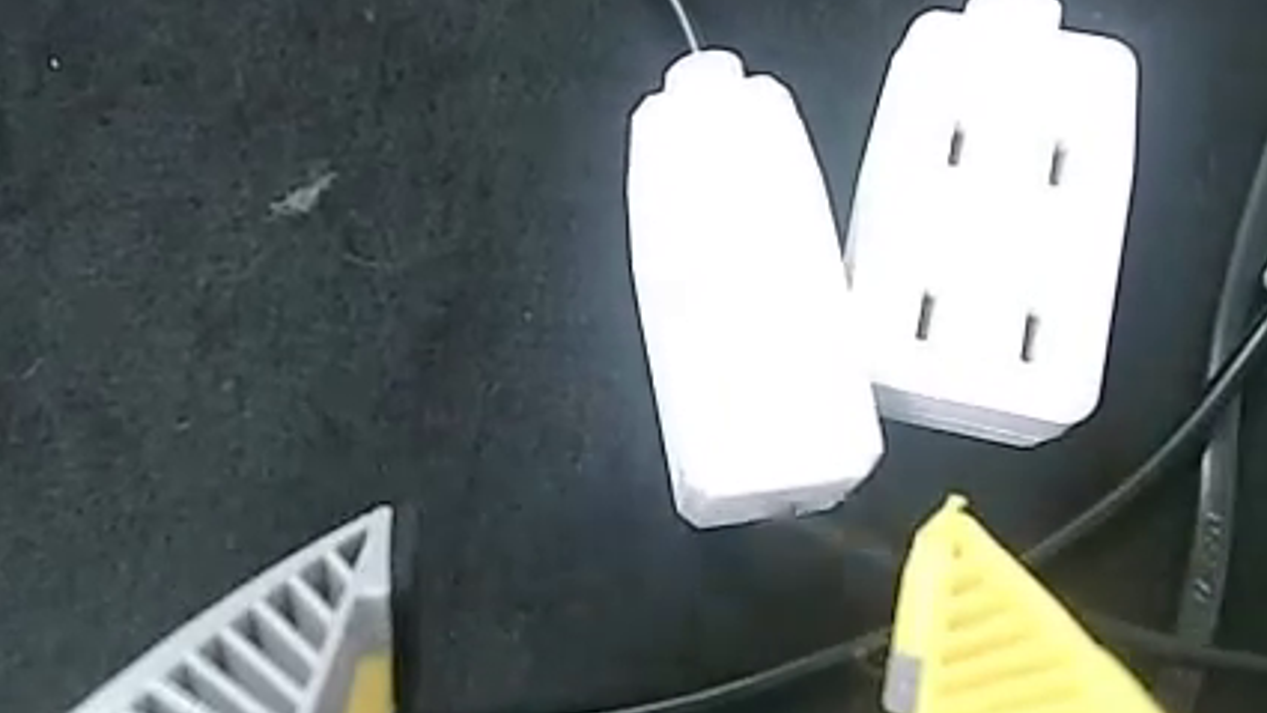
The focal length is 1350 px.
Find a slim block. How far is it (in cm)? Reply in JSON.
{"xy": [749, 329], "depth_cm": 14.5}
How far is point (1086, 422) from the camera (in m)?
0.17
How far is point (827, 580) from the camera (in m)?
0.16
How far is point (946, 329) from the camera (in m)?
0.15
